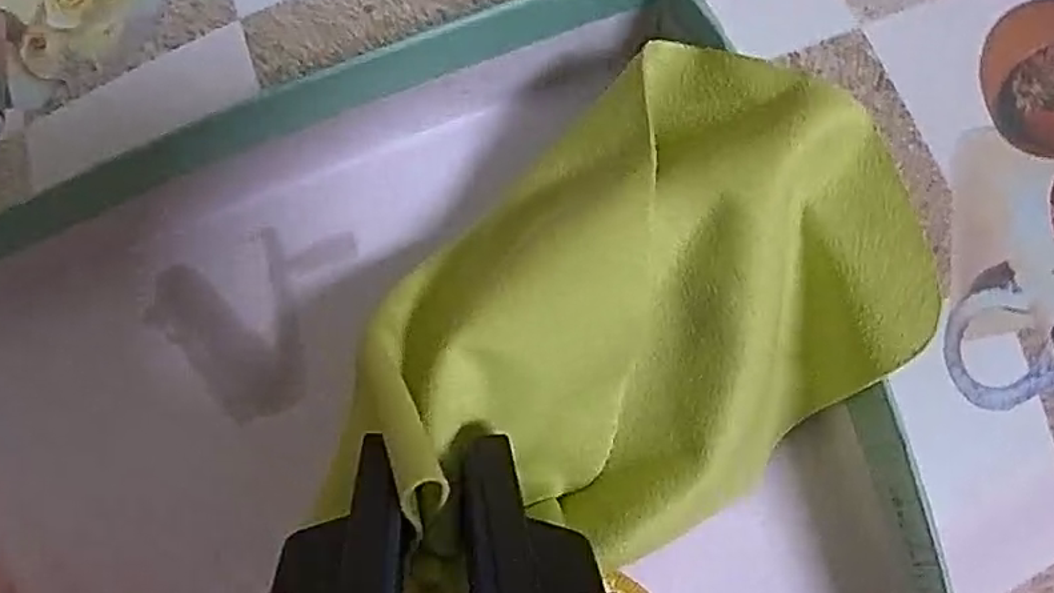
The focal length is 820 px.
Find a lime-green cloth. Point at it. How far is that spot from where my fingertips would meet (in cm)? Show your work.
Where the fingertips would meet: at (424, 467), depth ≈ 12.9 cm
Lime-green cloth: at (710, 261), depth ≈ 11.8 cm
Ahead = object depth - fingertip depth = 11.8 - 12.9 = -1.1 cm
Right of the fingertips ≈ 4.3 cm
Down from the fingertips ≈ -3.3 cm
Distance = √(ahead² + right² + down²) = √((-1.1)² + 4.3² + (-3.3)²) = 5.5 cm
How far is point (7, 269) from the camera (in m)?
0.176
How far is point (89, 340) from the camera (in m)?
0.178
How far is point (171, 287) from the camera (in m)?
0.177
